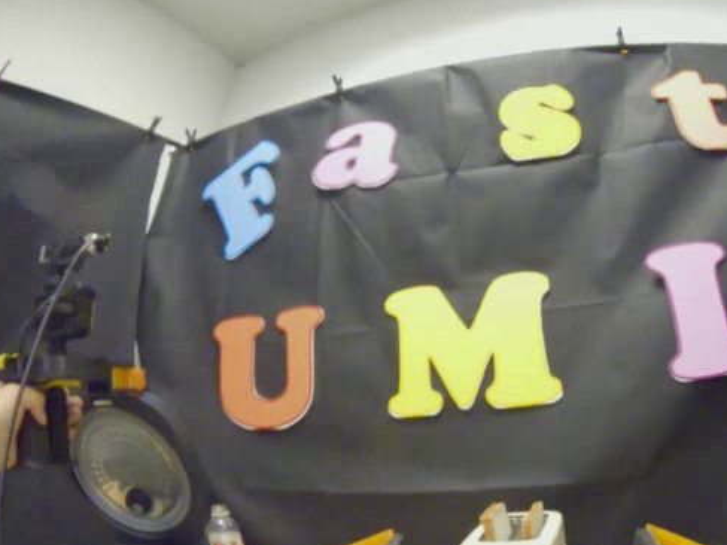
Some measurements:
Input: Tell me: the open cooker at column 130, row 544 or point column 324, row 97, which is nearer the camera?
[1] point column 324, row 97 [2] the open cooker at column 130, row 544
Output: 2
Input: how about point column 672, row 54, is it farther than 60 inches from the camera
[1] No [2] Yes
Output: 1
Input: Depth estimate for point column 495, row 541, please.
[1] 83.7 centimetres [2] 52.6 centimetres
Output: 2
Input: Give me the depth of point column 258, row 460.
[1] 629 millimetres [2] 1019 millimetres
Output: 2
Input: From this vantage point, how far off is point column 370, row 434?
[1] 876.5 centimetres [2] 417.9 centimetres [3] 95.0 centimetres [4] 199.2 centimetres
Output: 3
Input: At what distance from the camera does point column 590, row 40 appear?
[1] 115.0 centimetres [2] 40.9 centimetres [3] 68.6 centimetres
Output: 1
